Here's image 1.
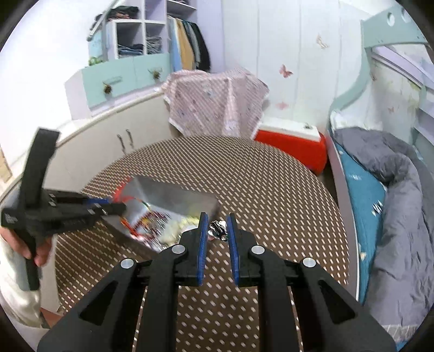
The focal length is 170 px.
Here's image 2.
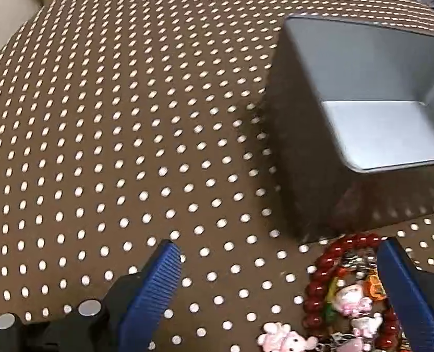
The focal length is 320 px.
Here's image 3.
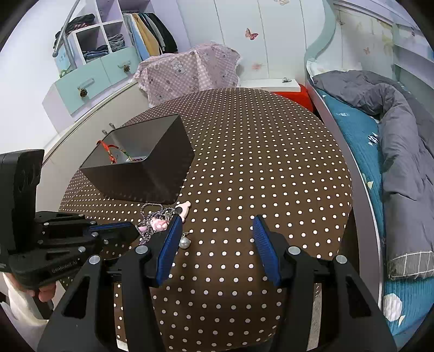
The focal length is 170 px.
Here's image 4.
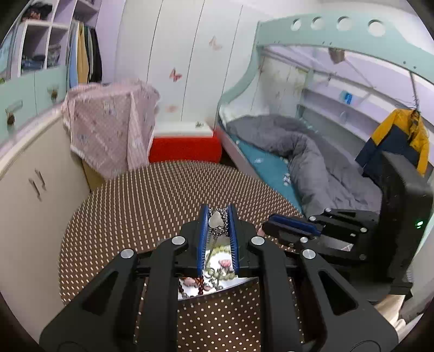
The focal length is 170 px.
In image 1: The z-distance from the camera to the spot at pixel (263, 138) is 1.379 m.
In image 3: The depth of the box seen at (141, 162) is 0.143 m.
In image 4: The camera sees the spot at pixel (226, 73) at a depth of 1.540 m.
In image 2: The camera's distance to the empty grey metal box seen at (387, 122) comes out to 0.201 m.
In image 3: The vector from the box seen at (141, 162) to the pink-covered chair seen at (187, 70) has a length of 1.000 m.
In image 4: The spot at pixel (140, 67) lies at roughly 1.240 m from the camera.
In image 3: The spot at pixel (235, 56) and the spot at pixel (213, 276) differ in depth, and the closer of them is the spot at pixel (213, 276).
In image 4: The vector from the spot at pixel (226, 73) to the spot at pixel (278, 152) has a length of 0.981 m.
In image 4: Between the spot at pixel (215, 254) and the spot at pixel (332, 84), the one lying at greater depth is the spot at pixel (332, 84).
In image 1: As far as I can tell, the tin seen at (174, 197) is 0.238 m from the camera.
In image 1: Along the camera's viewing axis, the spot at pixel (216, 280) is 0.181 m out.
